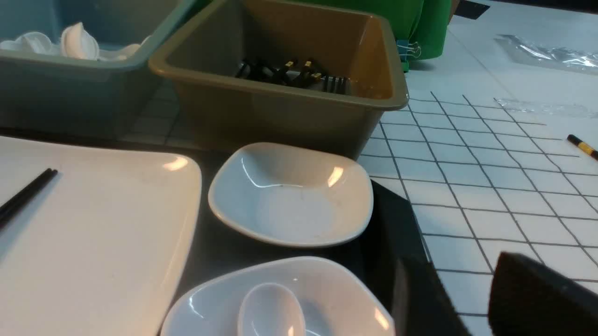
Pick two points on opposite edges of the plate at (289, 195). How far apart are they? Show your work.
True size ≈ 12.5 cm
Edges: (212, 181), (371, 212)
Size in pixels = √((371 − 212)² + (212 − 181)²) = 162 px
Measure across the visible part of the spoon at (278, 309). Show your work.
True size ≈ 3.7 cm
Edges: (239, 309), (301, 309)
Size in pixels = 301 − 239 = 62 px
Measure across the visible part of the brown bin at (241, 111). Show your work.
True size ≈ 22.2 cm
Edges: (152, 69), (405, 84)
Size in pixels = √((405 − 152)² + (84 − 69)²) = 253 px
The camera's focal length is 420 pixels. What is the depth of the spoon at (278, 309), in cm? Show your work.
Depth = focal length × true size ÷ size in pixels = 420 × 3.7 ÷ 62 = 25.1 cm
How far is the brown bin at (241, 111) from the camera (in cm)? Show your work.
Depth = focal length × true size ÷ size in pixels = 420 × 22.2 ÷ 253 = 36.9 cm
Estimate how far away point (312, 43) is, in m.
0.59
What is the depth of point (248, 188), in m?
0.35
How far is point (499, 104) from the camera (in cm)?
60.6
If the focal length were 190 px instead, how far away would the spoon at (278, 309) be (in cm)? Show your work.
Depth = focal length × true size ÷ size in pixels = 190 × 3.7 ÷ 62 = 11.3 cm
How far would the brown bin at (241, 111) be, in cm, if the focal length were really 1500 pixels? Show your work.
Depth = focal length × true size ÷ size in pixels = 1500 × 22.2 ÷ 253 = 131.6 cm
